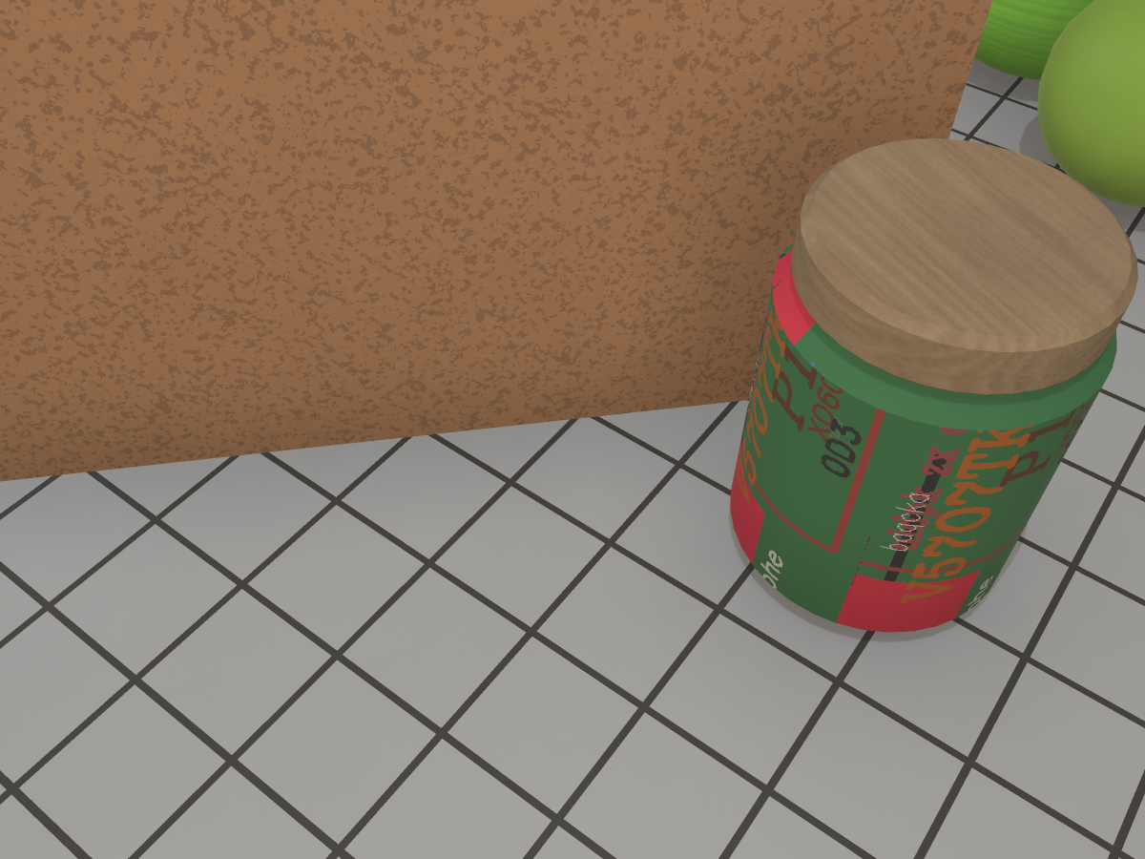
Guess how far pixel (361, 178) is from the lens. 242 mm.
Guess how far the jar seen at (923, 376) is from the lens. 203 mm.
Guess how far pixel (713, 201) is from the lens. 263 mm.
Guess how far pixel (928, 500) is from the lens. 224 mm.
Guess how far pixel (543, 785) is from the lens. 242 mm.
